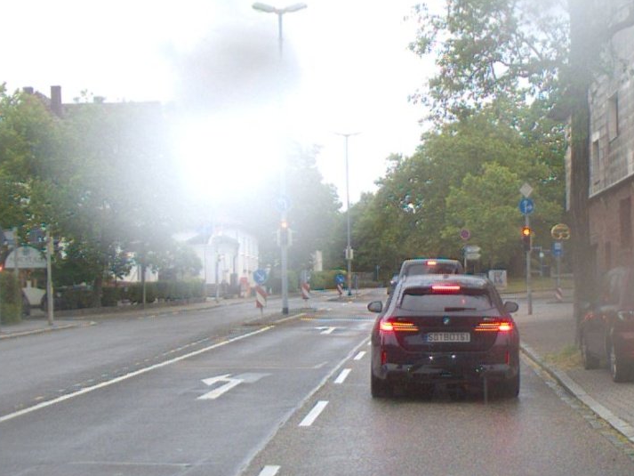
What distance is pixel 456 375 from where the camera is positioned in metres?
17.2

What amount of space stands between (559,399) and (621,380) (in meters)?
1.49

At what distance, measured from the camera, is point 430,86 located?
2712 centimetres

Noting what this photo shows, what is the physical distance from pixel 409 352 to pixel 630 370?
3449 millimetres

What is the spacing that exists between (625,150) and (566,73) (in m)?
12.5

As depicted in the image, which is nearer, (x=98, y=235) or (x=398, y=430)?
(x=398, y=430)

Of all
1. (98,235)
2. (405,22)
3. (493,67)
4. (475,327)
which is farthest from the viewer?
(98,235)

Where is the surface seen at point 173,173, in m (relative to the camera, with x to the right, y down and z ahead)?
(-7.50, -3.19, 77.11)

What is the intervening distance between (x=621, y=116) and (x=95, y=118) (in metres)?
46.5

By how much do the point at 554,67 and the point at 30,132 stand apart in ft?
182

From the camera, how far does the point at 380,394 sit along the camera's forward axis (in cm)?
1733

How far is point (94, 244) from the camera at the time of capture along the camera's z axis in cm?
7505

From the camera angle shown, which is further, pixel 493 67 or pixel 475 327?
pixel 493 67

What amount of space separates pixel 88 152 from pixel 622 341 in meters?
60.7

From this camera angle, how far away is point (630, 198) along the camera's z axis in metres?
35.4

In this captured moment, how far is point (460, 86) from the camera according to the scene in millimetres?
25942

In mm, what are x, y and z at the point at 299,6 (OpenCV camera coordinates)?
(-596, -7746, 50996)

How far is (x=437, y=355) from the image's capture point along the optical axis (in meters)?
17.1

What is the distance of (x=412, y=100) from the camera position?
26456mm

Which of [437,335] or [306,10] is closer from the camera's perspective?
[437,335]

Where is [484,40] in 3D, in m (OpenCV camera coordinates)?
(2.83, -3.19, 24.28)

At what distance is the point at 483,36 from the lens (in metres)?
24.5

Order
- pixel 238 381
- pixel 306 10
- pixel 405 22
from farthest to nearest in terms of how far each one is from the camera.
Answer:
pixel 306 10, pixel 405 22, pixel 238 381
